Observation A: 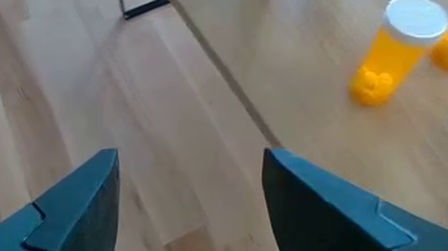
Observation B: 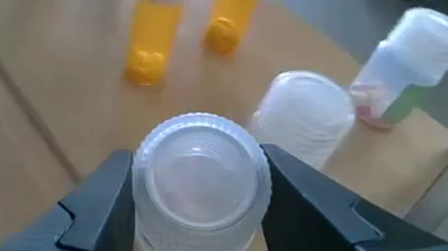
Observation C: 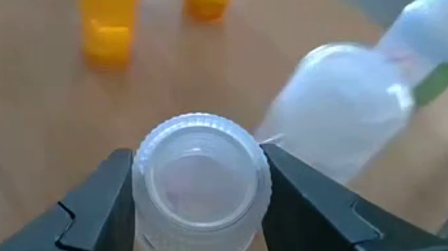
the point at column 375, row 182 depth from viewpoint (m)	0.186
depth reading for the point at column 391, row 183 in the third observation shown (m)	0.188
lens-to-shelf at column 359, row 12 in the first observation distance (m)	0.284
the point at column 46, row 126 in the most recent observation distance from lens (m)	0.156
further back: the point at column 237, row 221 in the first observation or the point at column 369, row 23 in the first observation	point at column 237, row 221 in the first observation
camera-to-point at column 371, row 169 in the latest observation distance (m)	0.188
